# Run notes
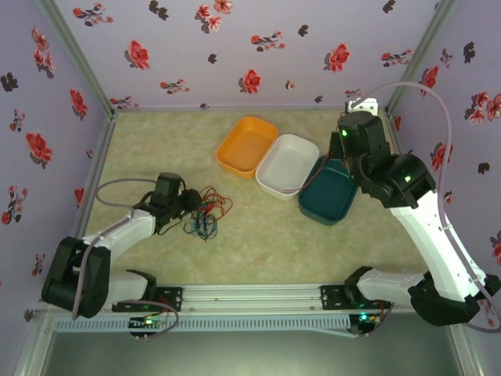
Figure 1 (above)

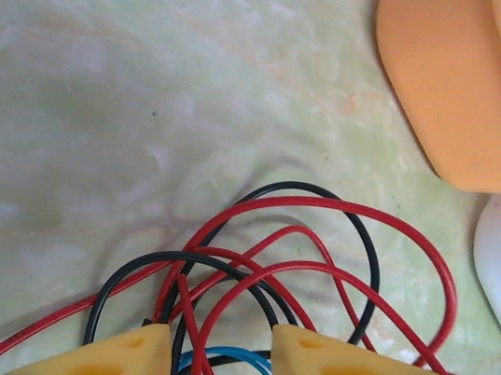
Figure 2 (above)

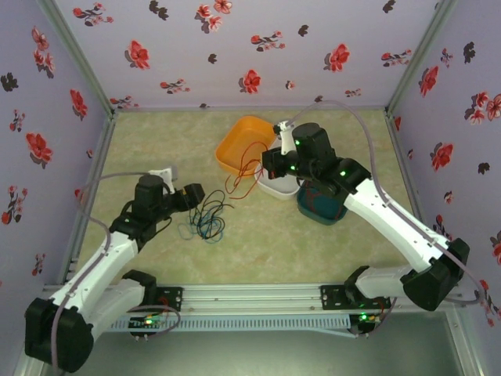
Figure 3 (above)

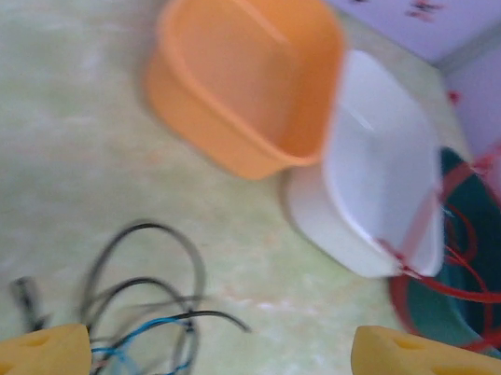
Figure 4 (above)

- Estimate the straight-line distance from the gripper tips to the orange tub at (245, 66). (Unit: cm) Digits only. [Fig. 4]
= 34.2
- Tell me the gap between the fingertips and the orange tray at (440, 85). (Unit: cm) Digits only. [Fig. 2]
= 16.3
